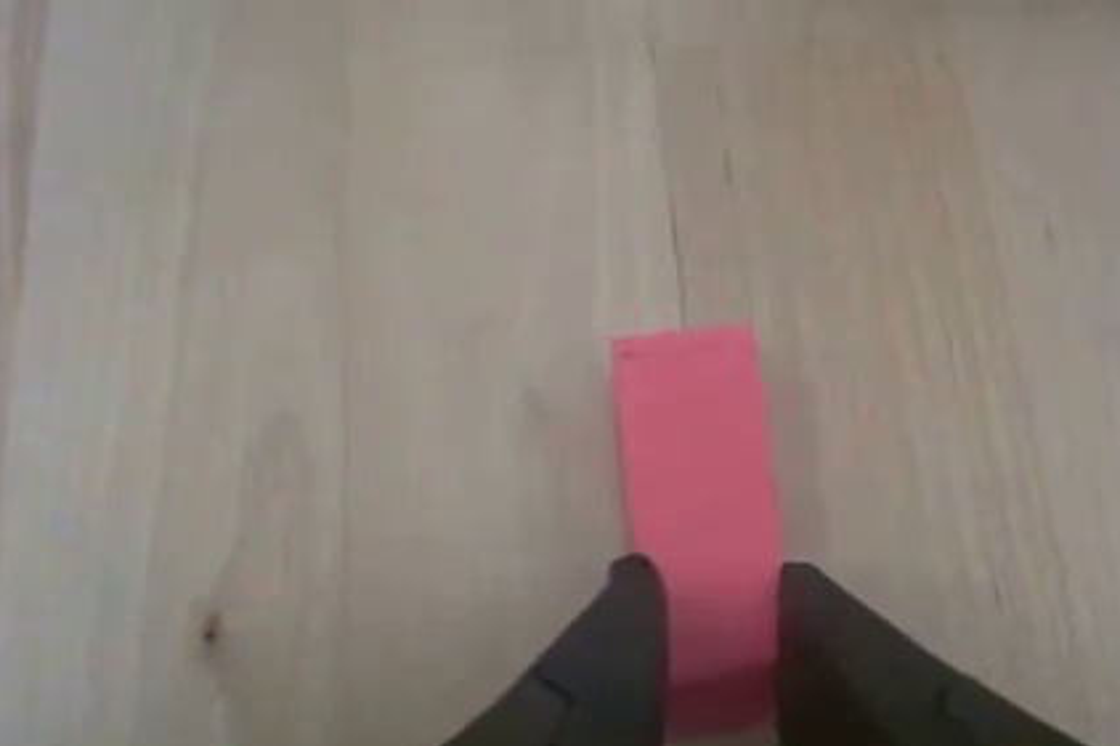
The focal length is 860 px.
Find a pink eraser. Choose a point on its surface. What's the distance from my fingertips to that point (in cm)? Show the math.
Where the fingertips would meet: pixel (714, 622), depth ≈ 10.9 cm
Pink eraser: pixel (683, 373), depth ≈ 10.3 cm
Ahead = object depth - fingertip depth = 10.3 - 10.9 = -0.6 cm
Right of the fingertips ≈ -0.4 cm
Down from the fingertips ≈ -3.1 cm
Distance = √(ahead² + right² + down²) = √((-0.6)² + (-0.4)² + (-3.1)²) = 3.2 cm
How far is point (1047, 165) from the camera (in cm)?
10.9
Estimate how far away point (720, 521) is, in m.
0.106
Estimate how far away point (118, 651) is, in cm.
9.4
